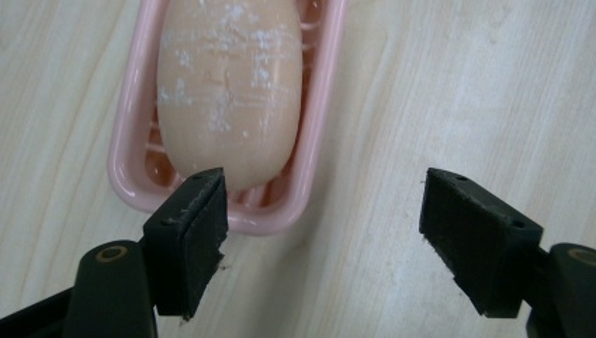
Q1. Quick one: the pink ridged soap dish @ (132,169) nearer the lens than the spot at (439,293)? Answer yes or no.
A1. yes

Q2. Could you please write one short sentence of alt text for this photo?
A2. A tan, rounded bar with white flecks rests in a pink dish near two black gripper fingers.

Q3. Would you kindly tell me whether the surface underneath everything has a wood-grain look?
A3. Yes, the surface has a wood-grain look.

Q4. Estimate how far from the lens the spot at (242,42) is.
A4. 11.2 centimetres

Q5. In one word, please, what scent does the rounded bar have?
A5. Unknown

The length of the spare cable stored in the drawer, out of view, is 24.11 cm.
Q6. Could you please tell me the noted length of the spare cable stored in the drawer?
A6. The spare cable's noted length is 24.11 cm.

Q7. What's the straight distance from the spot at (40,47) over to the pink ridged soap dish @ (132,169)?
A7. 9.8 centimetres

Q8. Compute the depth of the spot at (96,49) in camera coordinates.
A8. 15.9 centimetres

